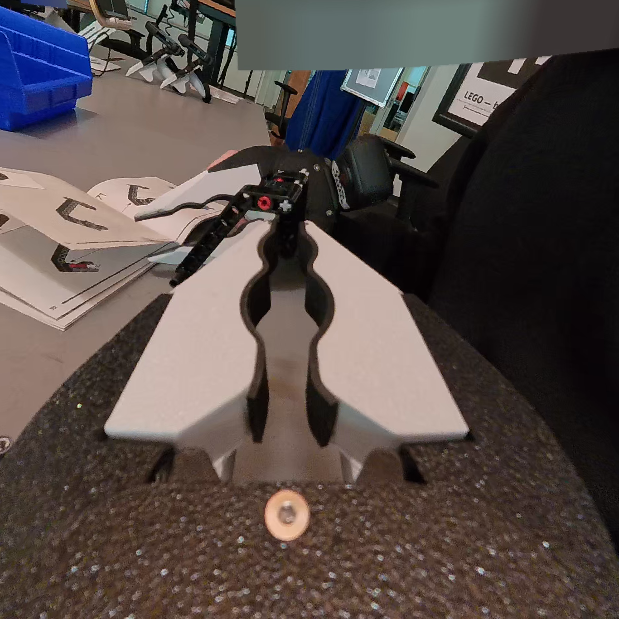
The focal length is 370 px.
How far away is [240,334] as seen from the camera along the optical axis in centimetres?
8.5

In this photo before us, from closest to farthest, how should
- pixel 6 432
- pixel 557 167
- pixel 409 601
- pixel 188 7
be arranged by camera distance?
1. pixel 409 601
2. pixel 6 432
3. pixel 557 167
4. pixel 188 7

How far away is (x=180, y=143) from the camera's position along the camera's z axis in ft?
1.898

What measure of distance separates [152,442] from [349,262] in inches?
2.77

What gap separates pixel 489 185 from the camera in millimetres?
294

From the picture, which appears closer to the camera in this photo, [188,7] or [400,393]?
[400,393]

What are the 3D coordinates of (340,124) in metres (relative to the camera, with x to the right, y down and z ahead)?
(0.223, -1.410, 2.598)

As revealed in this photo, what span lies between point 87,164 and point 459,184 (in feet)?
1.335

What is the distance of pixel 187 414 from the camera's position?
6.9 cm

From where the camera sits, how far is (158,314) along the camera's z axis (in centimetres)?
8.9

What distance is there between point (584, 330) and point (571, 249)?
52 millimetres

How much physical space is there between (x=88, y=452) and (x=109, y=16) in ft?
4.195

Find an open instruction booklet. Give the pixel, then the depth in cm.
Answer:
(10, 253), 22.2 cm

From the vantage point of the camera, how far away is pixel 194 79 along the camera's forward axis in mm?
1093

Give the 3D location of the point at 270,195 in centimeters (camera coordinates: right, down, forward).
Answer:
(-1.5, -4.5, 13.4)

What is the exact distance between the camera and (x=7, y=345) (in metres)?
0.185

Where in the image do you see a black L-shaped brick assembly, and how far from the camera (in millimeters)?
(269, 201), 134 millimeters

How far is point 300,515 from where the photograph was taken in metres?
0.056

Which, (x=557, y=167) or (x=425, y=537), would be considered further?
(x=557, y=167)
